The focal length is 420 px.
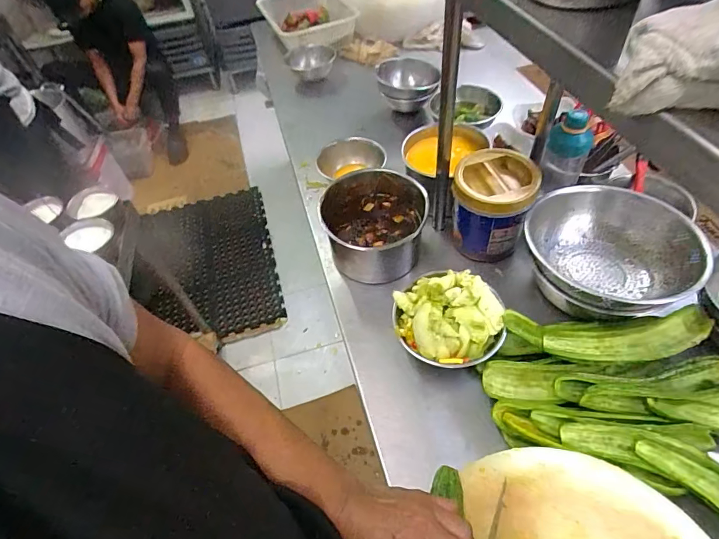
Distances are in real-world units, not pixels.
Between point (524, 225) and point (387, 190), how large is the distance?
271mm

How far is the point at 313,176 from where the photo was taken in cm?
97.1

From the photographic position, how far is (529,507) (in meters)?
0.48

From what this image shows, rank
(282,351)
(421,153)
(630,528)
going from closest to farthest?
(630,528)
(421,153)
(282,351)

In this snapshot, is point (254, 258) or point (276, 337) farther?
point (254, 258)

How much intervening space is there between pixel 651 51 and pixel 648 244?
56.2 centimetres

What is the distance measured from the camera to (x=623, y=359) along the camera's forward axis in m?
0.58

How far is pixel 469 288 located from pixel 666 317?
276mm

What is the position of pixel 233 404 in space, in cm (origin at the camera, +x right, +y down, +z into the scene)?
(-13.4, 14.4, 44.3)

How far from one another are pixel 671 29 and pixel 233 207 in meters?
2.52

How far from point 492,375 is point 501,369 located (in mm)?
15

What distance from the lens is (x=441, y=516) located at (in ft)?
1.39

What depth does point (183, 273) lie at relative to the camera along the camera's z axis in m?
2.21

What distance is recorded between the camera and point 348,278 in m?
0.81

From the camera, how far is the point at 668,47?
0.804ft

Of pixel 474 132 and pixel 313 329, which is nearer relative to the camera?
pixel 474 132

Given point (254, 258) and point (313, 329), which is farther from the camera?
point (254, 258)

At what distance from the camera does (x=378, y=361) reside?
718 mm

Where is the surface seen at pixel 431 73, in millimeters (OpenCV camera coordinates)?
(188, -509, 1088)

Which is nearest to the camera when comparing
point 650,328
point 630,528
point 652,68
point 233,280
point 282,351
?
point 652,68

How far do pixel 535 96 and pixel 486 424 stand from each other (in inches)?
31.88

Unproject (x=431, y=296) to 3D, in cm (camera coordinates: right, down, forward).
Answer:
(11.2, 4.1, 64.6)

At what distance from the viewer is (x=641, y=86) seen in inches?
10.27
